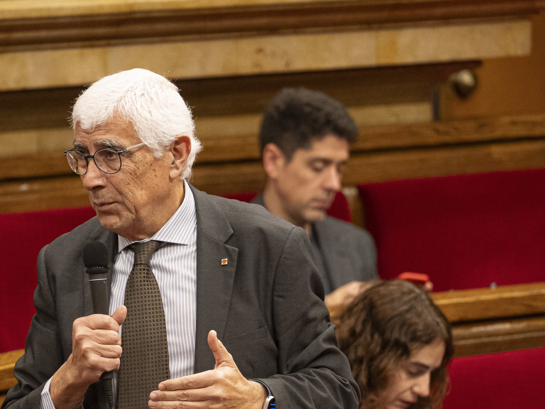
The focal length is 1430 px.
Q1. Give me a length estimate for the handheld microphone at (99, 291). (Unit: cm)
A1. It comes to about 26.4 cm.

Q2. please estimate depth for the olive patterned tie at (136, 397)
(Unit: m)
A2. Its depth is about 2.450 m.

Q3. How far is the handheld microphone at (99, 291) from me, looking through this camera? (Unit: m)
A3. About 2.357 m.

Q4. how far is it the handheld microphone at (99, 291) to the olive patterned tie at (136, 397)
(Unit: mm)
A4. I'd say 210 mm.

